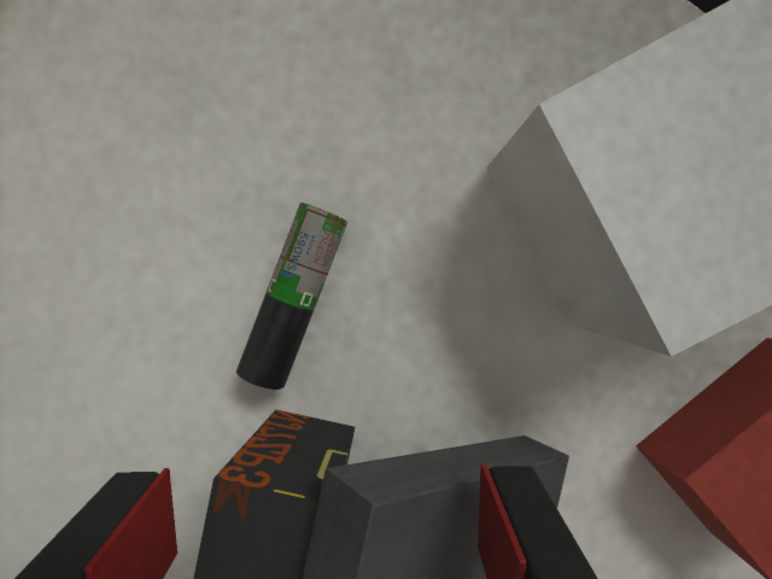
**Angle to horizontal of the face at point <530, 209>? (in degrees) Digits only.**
90

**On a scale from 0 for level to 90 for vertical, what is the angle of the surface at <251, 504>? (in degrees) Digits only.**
0

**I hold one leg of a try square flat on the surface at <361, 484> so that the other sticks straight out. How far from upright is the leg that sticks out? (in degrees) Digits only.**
90

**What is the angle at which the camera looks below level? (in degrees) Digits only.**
87

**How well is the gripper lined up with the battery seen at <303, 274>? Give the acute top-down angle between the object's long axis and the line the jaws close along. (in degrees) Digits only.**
68

